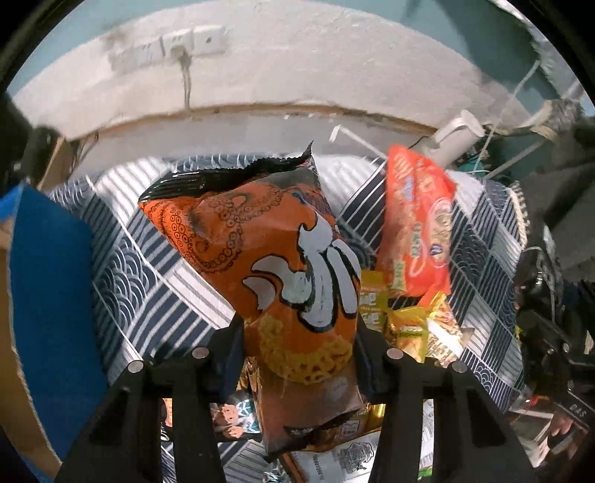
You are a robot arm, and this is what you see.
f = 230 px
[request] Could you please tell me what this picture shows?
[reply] It shows a black gripper around an orange snack bag, above a patterned cloth with other colourful packets on it.
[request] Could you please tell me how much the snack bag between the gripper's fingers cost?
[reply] I'm sorry, but I can't tell its price from the photo.
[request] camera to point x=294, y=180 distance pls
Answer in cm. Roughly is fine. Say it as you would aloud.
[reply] nine centimetres
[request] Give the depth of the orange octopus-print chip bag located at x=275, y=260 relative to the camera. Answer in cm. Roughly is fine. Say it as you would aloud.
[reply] seven centimetres
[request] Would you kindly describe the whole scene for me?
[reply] A black gripper is around a shiny snack bag, with several other packets lying on a blue-and-white patterned cloth. Behind them is a wall painted white and blue-green, with white sockets on it. A blue panel stands on the left, and dark, cluttered items are on the right.
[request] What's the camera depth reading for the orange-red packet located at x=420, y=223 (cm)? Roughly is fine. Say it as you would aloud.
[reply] twenty centimetres
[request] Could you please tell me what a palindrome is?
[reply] A palindrome is a word or phrase that reads the same forwards and backwards, such as "level".
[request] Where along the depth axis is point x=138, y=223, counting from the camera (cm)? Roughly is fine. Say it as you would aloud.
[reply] seventeen centimetres
